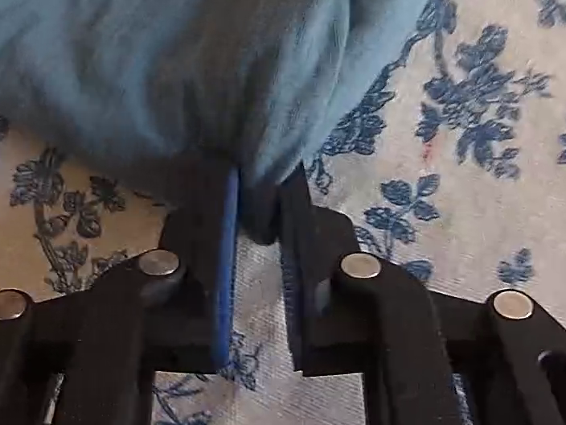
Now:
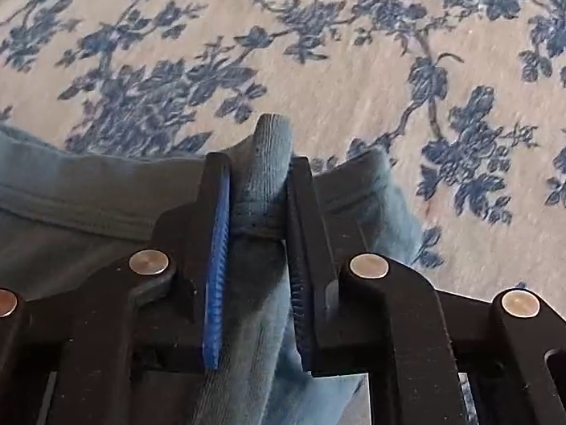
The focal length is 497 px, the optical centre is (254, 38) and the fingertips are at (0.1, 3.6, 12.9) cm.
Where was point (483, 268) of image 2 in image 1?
[485, 228]
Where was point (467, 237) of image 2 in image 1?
[469, 189]
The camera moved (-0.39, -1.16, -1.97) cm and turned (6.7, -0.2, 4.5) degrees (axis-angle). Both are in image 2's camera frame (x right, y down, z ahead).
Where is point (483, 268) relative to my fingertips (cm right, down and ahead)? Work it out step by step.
Same point in image 1: (485, 228)
Lens distortion: too large to triangulate
Estimated depth ≈ 13.2 cm
Right of the camera ≈ 7.2 cm
Down from the camera ≈ 7.2 cm
From the fingertips = (right, down, depth) − fingertips = (7.2, 7.2, 13.2) − (0.1, 3.6, 12.9) = (7.1, 3.6, 0.3) cm
Between the fingers? no
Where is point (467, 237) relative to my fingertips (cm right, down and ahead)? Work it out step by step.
Same point in image 1: (469, 189)
Lens distortion: too large to triangulate
Estimated depth ≈ 14.2 cm
Right of the camera ≈ 7.0 cm
Down from the camera ≈ 6.5 cm
From the fingertips = (right, down, depth) − fingertips = (7.0, 6.5, 14.2) − (0.1, 3.6, 12.9) = (6.9, 2.9, 1.3) cm
Between the fingers? no
